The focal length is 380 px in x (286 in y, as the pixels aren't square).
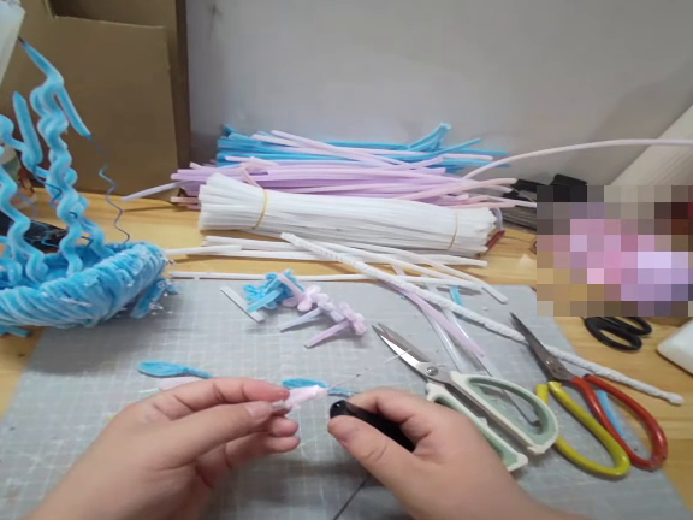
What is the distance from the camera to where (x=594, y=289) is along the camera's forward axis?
1.432ft

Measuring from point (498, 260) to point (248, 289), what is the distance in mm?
298

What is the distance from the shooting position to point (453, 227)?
411mm

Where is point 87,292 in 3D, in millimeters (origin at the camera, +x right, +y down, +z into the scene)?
(-159, 25, 220)

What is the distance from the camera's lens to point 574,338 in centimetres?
38.3

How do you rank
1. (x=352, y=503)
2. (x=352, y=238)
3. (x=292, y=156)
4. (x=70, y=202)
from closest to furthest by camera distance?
1. (x=352, y=503)
2. (x=70, y=202)
3. (x=352, y=238)
4. (x=292, y=156)

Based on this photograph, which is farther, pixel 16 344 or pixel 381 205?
pixel 381 205

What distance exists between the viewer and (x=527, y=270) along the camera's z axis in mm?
462

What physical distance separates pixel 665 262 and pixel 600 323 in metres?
0.111

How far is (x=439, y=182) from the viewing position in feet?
1.501

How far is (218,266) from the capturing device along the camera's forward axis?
1.188 ft

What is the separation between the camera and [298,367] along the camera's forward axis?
0.920 feet

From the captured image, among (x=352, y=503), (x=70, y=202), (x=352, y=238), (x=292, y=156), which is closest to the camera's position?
(x=352, y=503)

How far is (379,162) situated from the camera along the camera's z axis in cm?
47.9

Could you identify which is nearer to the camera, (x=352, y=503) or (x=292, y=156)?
(x=352, y=503)

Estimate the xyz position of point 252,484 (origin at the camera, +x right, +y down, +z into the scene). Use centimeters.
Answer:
(-5.7, 18.0, 20.1)

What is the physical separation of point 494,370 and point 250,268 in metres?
0.250

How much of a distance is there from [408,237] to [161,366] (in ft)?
0.917

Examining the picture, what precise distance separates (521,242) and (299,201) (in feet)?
0.930

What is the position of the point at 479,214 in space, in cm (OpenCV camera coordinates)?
(13.3, -5.8, 42.0)

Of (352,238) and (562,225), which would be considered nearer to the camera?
(352,238)

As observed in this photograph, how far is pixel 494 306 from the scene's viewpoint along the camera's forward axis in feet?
1.264

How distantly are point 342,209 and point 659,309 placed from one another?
347 millimetres
